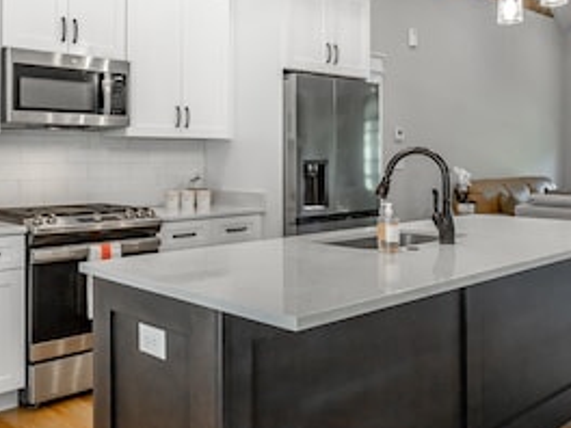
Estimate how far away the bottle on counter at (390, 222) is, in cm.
244.7
